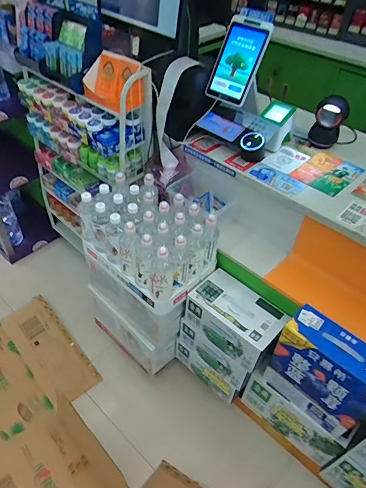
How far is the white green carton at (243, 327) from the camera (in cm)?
116.8
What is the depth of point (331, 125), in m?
1.10
